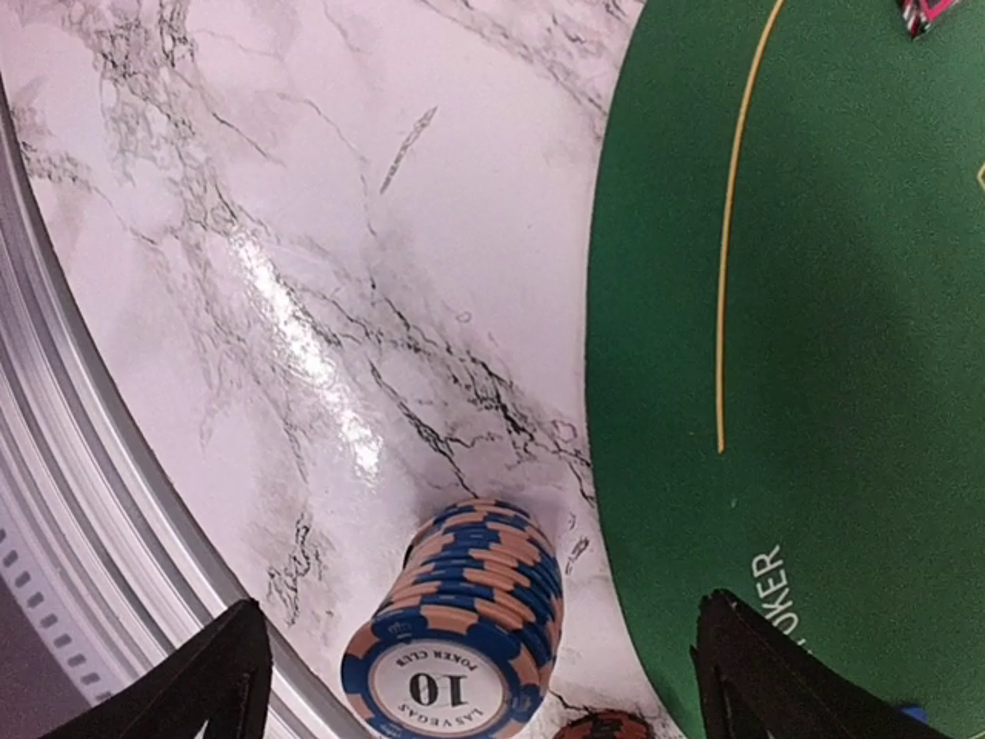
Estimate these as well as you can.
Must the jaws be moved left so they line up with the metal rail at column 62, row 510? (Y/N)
Y.
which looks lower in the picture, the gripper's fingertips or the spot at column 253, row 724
The spot at column 253, row 724.
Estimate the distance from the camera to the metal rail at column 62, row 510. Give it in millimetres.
156 millimeters.
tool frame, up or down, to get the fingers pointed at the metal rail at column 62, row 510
Down.
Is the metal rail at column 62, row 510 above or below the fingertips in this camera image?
Above.
